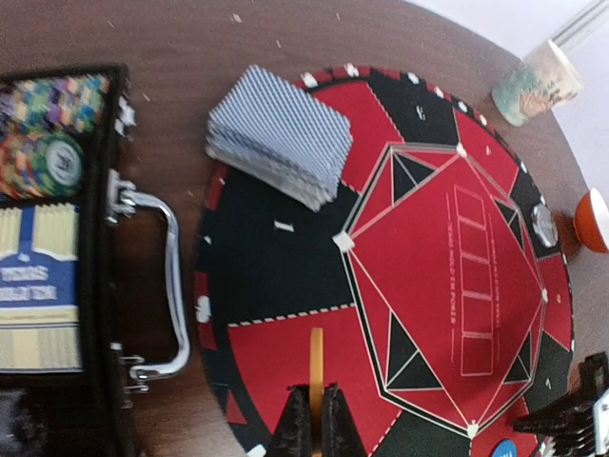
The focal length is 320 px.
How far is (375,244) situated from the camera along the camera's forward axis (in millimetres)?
241

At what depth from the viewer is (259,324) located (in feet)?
0.618

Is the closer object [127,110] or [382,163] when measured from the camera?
[127,110]

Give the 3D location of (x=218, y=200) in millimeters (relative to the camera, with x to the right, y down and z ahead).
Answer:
(-63, -25, 203)

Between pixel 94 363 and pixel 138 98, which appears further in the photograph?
pixel 138 98

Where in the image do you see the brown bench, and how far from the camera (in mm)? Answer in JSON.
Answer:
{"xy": [190, 38], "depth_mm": 240}

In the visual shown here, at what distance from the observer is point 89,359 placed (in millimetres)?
126

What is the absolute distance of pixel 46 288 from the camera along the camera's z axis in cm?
12.6

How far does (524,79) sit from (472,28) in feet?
0.914

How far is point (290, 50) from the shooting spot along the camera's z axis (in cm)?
28.0

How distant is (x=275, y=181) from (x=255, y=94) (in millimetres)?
64

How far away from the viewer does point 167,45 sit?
0.228 meters

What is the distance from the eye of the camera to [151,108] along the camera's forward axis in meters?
0.206

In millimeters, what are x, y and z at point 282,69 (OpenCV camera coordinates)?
(-30, -157, 267)

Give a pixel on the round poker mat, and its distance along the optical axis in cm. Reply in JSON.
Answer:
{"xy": [275, 275], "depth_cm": 20.2}

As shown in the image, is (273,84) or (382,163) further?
(382,163)

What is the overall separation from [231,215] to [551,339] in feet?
1.264

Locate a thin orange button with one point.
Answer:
(316,357)

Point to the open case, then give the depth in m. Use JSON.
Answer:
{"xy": [100, 286], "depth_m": 0.131}

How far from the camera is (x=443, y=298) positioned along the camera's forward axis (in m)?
0.252

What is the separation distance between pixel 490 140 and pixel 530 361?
0.283 meters
